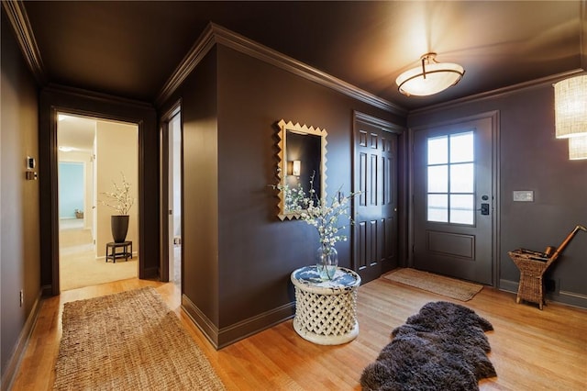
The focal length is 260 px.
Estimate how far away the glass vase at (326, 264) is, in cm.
234.8
